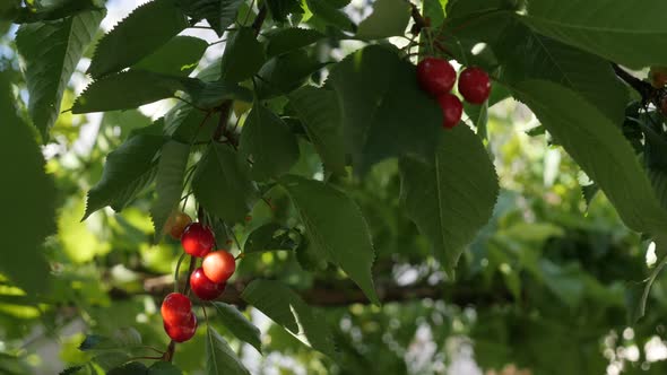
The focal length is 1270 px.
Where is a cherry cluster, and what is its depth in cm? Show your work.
Pixel: (199, 278)
Opposite edges: (182, 341), (205, 226)
Span in pixels = sqrt((205 - 182)^2 + (341 - 226)^2) = 117 px
Real span: about 7.1 cm
Depth = focal length * real span / span in pixels = 1270 * 7.1 / 117 = 77.1 cm
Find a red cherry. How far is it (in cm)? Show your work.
Pixel: (435, 76)
Opposite edges: (417, 64), (453, 86)
Span in pixels = sqrt((453 - 417)^2 + (86 - 64)^2) = 42 px
Real span: about 2.0 cm
Depth = focal length * real span / span in pixels = 1270 * 2.0 / 42 = 60.5 cm
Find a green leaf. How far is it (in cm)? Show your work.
Pixel: (450, 193)
Opposite edges: (447, 271), (460, 124)
Span in pixels = sqrt((460 - 447)^2 + (271 - 124)^2) = 148 px
Real span: about 8.3 cm
Depth = focal length * real span / span in pixels = 1270 * 8.3 / 148 = 71.2 cm
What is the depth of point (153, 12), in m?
0.71
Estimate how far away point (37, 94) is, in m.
0.78
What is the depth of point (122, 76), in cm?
68.8
